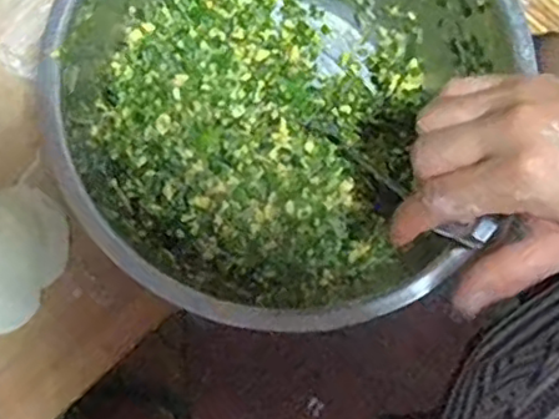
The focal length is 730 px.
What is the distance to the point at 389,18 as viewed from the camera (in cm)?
45.6

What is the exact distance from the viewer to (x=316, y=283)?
15.96 inches

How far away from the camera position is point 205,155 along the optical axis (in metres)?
0.392

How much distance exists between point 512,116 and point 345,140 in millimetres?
122

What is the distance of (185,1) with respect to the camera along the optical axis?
1.441 ft

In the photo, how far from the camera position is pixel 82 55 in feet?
1.396

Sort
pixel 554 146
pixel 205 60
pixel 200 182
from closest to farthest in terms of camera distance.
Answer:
pixel 554 146 → pixel 200 182 → pixel 205 60

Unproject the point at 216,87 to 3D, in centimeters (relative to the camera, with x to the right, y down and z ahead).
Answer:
(-3.6, -6.9, 41.3)

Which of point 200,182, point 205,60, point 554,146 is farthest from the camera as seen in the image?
point 205,60

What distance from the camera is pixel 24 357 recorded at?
0.434m

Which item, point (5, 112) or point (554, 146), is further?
point (5, 112)

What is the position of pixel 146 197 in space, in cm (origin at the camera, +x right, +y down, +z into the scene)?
(-7.5, -0.7, 40.9)

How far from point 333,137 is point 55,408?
9.11 inches

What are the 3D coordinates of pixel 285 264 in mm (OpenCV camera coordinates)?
(3, 30, 409)

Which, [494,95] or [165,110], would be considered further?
[165,110]

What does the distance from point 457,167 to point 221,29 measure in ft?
0.590

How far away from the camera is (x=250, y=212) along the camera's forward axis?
39.6cm

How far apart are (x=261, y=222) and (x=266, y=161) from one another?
0.111ft

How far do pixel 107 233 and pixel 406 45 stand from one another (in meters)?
0.223

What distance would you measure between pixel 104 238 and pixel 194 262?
6.2 cm

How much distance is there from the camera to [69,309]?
0.440m

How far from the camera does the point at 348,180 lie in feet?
1.368

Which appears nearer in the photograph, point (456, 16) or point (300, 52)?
point (456, 16)
